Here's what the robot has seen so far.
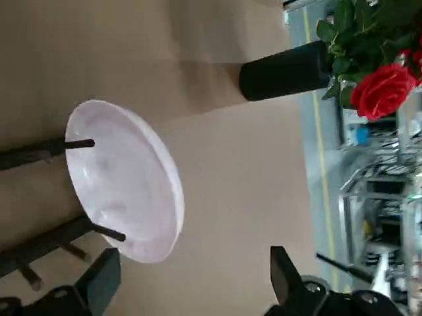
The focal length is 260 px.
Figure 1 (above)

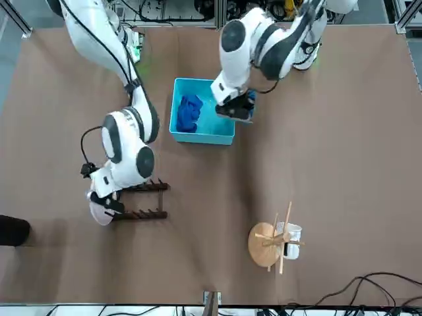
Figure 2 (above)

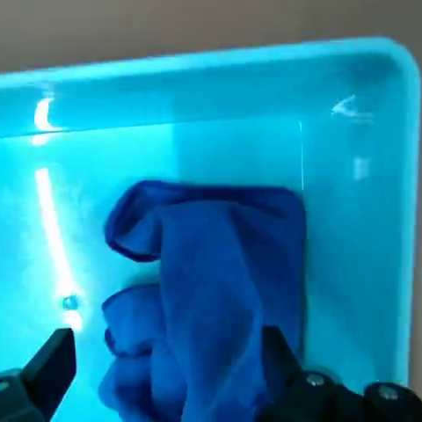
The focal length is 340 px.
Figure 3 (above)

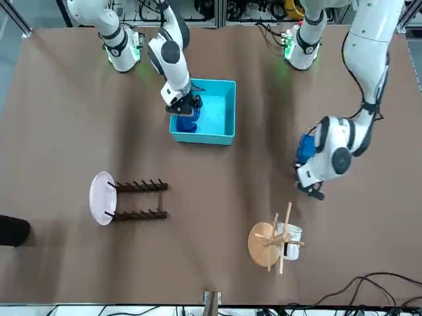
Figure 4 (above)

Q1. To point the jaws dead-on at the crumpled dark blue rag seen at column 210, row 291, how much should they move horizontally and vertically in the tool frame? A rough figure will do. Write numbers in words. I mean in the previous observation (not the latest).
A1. Right two centimetres, then up one centimetre.

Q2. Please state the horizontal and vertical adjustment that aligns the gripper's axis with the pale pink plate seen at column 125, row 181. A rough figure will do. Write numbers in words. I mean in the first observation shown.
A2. Left nine centimetres, then up one centimetre.

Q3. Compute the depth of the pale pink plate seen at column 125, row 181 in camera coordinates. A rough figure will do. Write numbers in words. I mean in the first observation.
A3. Twenty-nine centimetres.

